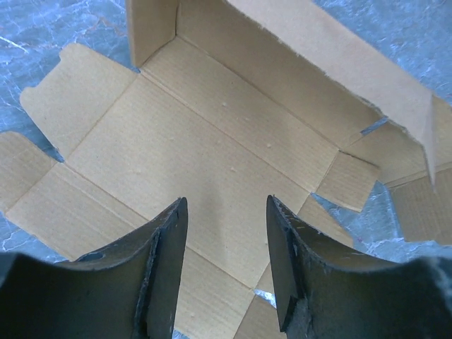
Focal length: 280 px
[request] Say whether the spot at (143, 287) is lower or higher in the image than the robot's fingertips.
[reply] lower
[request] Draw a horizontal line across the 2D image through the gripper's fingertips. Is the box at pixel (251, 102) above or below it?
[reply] above
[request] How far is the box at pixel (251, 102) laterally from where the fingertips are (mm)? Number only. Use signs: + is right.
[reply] 21
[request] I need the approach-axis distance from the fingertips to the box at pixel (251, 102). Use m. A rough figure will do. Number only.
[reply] 0.11
